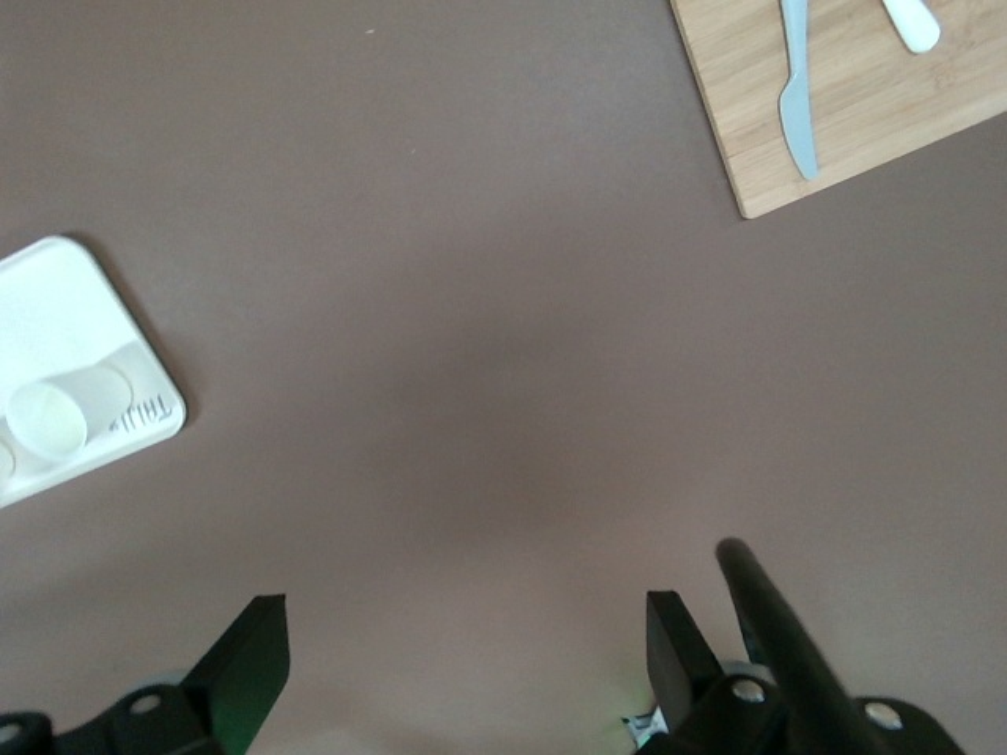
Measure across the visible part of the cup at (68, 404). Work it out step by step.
Actual size ≈ 6.9 cm
Edges: (59, 375), (83, 447)
Size in pixels = sqrt((83 - 59)^2 + (447 - 375)^2) = 76 px
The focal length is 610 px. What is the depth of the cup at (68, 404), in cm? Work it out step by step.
Distance from the camera = focal length * actual size / size in pixels = 610 * 6.9 / 76 = 55.4 cm
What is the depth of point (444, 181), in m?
0.54
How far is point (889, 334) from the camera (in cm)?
55.2
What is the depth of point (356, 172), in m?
0.54
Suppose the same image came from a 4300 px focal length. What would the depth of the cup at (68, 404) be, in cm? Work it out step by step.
Distance from the camera = focal length * actual size / size in pixels = 4300 * 6.9 / 76 = 390.4 cm
